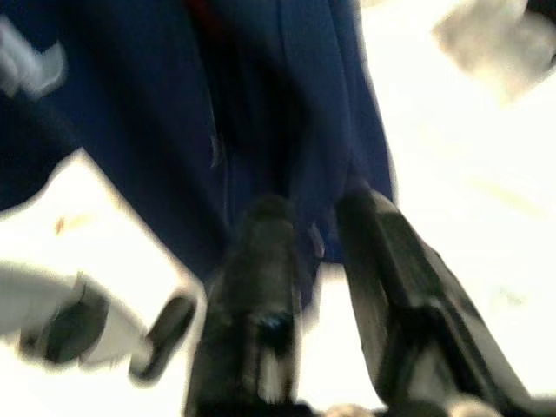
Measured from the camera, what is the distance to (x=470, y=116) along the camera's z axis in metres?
0.858

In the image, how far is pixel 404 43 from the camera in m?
0.984

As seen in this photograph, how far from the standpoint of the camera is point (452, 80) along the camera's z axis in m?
0.904

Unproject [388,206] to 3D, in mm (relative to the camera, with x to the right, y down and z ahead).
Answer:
(25, 1, 78)

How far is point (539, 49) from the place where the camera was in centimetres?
86.8

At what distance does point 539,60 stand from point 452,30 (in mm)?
223

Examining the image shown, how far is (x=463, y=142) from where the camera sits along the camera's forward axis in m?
0.833

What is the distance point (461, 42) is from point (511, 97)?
19.5 centimetres

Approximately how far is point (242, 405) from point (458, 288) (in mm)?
44

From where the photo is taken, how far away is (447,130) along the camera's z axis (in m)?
0.847

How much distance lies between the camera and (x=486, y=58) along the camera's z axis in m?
0.903

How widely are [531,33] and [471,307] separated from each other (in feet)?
3.560

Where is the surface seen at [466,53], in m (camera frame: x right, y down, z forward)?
(0.493, -0.394, 0.911)

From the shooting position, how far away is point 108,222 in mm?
903

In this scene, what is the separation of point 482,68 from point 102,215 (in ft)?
3.519

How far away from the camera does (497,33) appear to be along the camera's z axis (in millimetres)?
880

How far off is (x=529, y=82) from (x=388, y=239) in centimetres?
107.9

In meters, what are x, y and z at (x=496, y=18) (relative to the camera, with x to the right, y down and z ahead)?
(0.552, -0.467, 0.878)
